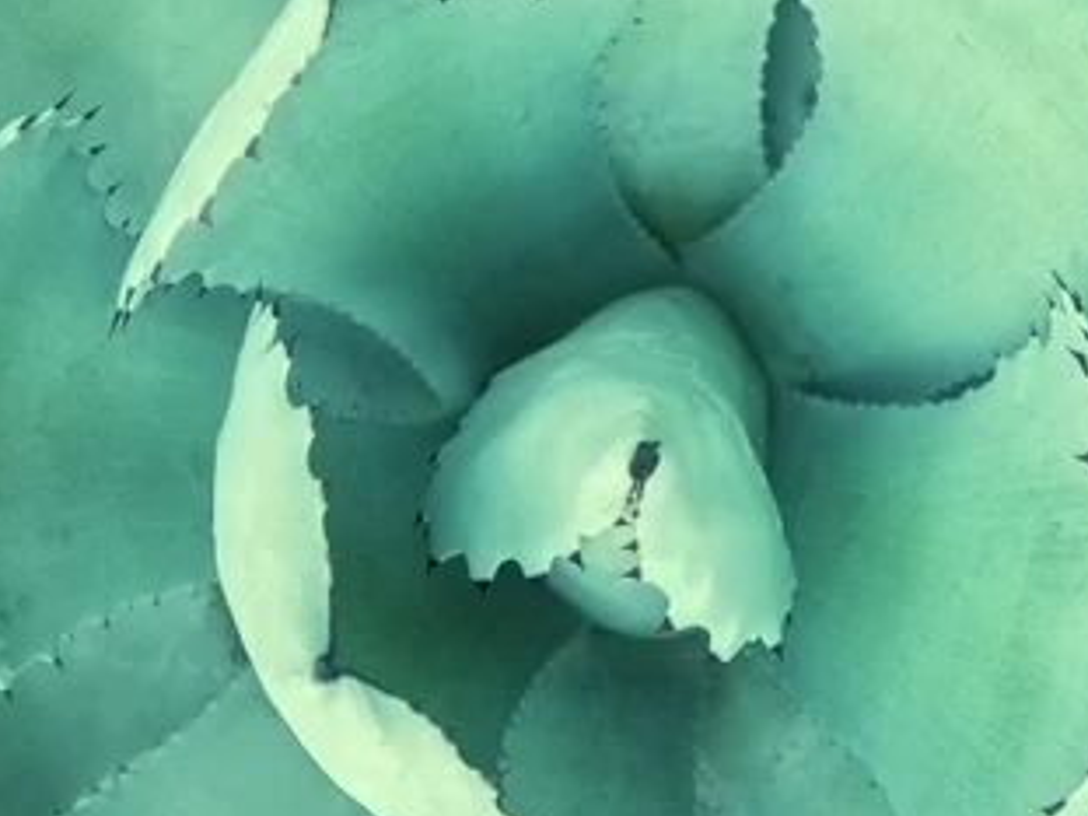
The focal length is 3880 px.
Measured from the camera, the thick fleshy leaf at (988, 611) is 29 inches away.
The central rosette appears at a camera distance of 28 inches.
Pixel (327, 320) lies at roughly 32 inches from the camera.
